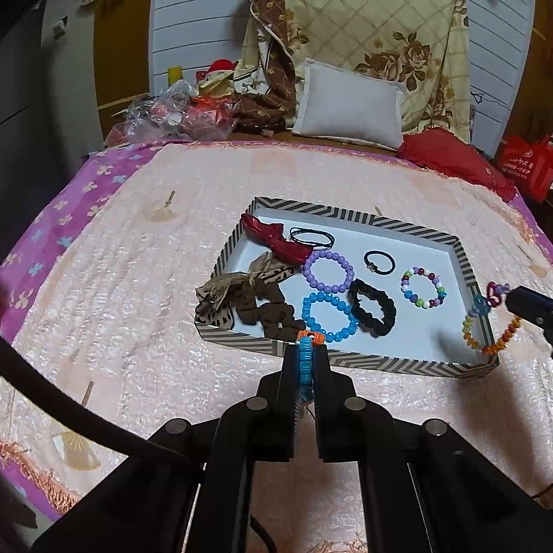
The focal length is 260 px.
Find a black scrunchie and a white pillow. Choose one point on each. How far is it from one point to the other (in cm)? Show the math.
Black scrunchie: pixel (367, 319), depth ~ 27.1 cm
White pillow: pixel (346, 106), depth ~ 77.9 cm
Offset in the image plane ~ 68.8 cm
Depth offset = 77.9 - 27.1 = 50.8 cm
Straight-line distance = sqrt(offset in the image plane**2 + depth offset**2) = sqrt(68.8**2 + 50.8**2) = 85.5 cm
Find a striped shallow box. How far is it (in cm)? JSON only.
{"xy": [216, 334], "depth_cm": 23.8}
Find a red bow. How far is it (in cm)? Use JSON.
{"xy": [289, 252], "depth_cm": 30.7}
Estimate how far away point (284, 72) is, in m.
0.714
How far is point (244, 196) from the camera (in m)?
0.440
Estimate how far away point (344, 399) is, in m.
0.084
